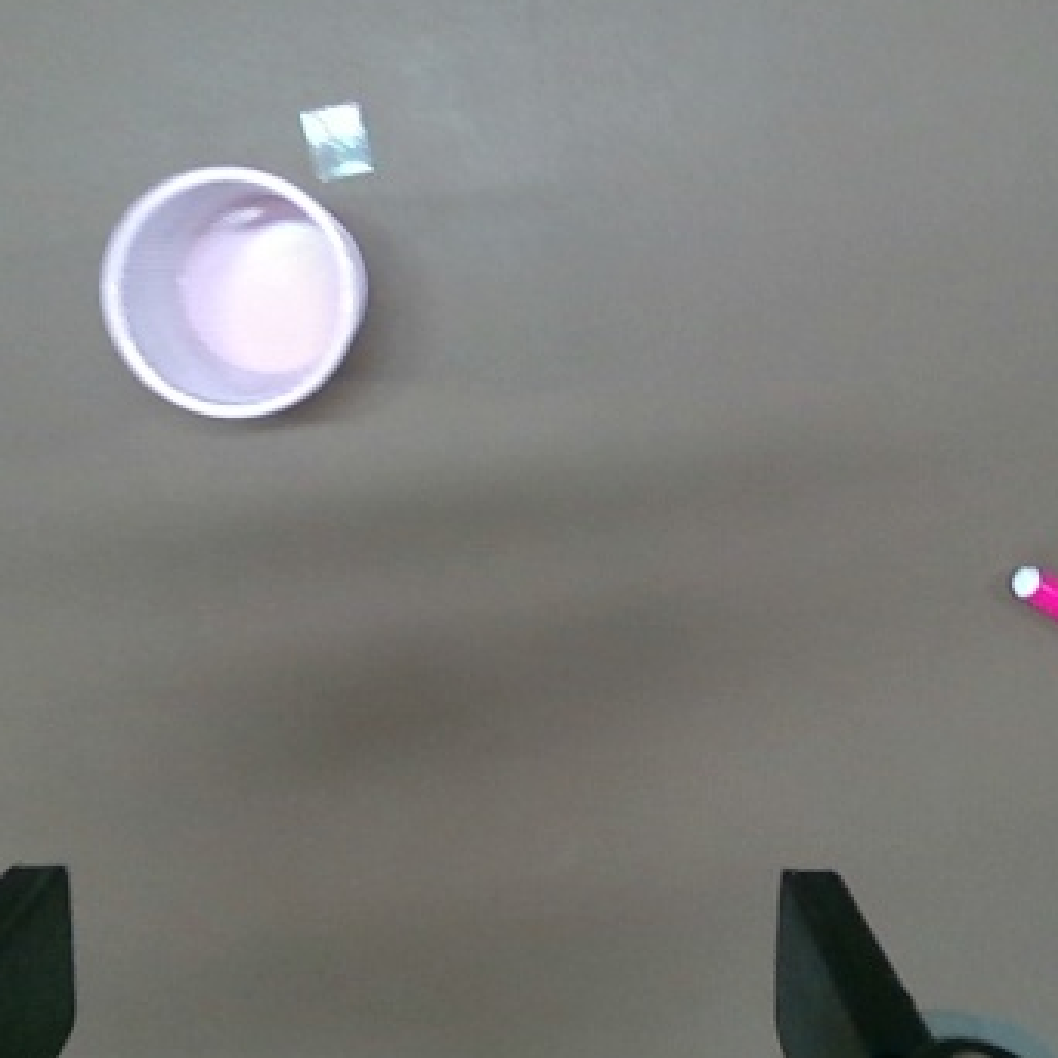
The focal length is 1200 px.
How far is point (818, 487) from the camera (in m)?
0.55
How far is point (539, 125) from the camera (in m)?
0.53
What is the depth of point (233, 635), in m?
0.55
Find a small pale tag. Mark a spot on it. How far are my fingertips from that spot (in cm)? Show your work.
Where the fingertips would meet: at (429, 896), depth ~ 16.4 cm
Small pale tag: at (335, 140), depth ~ 52.3 cm
Ahead = object depth - fingertip depth = 52.3 - 16.4 = 35.9 cm
Right of the fingertips ~ -6.3 cm
Down from the fingertips ~ -19.4 cm
Distance = sqrt(ahead**2 + right**2 + down**2) = sqrt(35.9**2 + (-6.3)**2 + (-19.4)**2) = 41.3 cm
